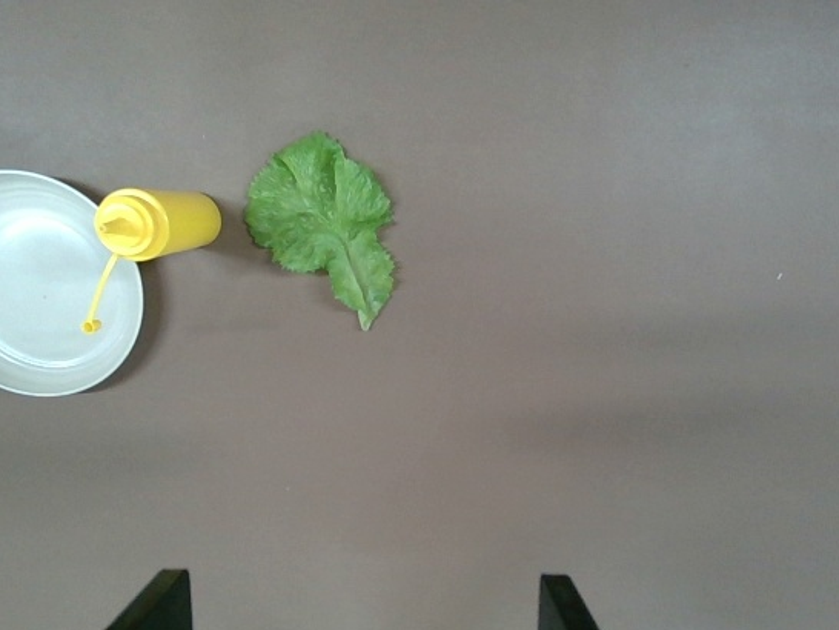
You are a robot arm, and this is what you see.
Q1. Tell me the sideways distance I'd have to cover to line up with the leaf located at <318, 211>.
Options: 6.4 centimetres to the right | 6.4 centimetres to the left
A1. 6.4 centimetres to the left

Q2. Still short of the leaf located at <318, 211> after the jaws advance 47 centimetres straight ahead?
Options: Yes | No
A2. No

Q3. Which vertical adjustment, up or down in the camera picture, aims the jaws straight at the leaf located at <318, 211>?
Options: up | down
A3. up

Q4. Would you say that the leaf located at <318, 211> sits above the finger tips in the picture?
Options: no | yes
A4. yes

